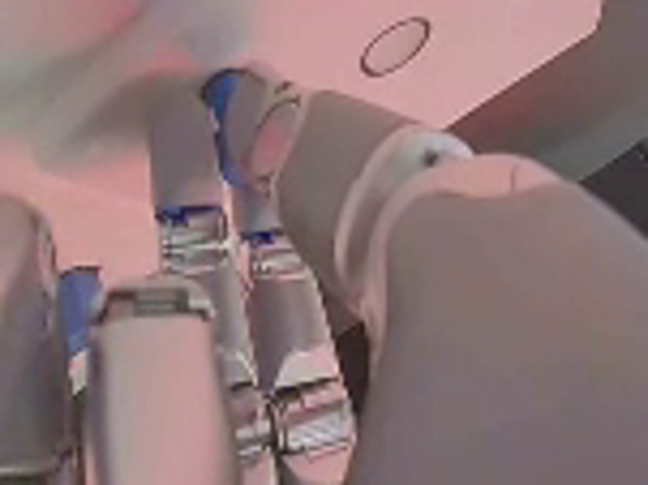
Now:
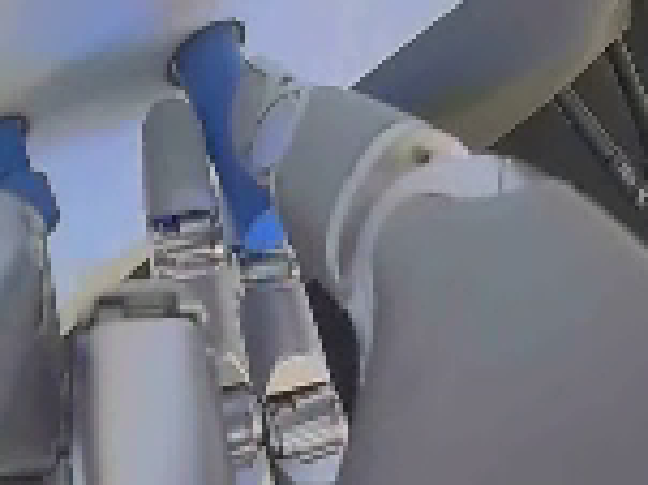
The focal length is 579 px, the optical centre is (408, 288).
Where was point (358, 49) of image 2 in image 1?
[499, 68]
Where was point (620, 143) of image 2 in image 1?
out of view
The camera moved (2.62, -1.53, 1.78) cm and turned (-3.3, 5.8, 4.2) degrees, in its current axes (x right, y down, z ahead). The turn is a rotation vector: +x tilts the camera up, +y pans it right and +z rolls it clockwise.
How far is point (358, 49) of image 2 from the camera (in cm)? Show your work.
In image 1: (499, 68)
Lens distortion: too large to triangulate
Depth by eye ≈ 20.5 cm
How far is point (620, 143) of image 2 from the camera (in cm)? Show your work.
In image 1: out of view, so can't triangulate
Depth by eye ≈ 66.0 cm
